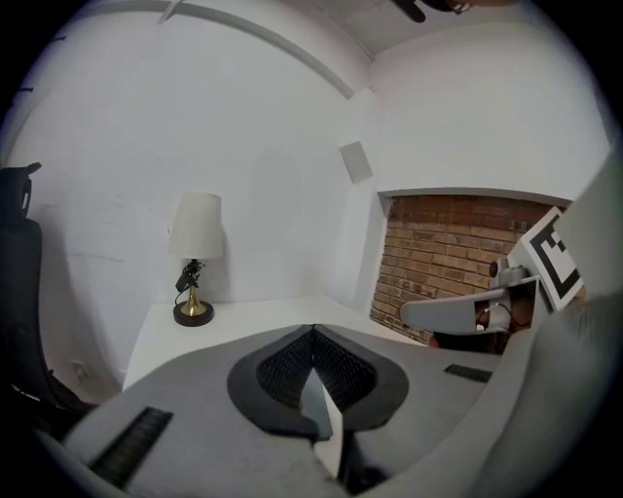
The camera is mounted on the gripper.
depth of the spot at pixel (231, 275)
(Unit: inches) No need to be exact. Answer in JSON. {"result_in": 21}
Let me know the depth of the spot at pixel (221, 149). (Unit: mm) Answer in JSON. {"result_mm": 436}
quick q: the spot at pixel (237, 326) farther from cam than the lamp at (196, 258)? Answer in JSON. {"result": true}
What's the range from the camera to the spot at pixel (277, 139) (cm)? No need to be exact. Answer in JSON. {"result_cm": 57}
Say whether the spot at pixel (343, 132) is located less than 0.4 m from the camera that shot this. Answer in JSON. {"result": false}
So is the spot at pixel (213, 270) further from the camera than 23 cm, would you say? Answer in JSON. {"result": true}
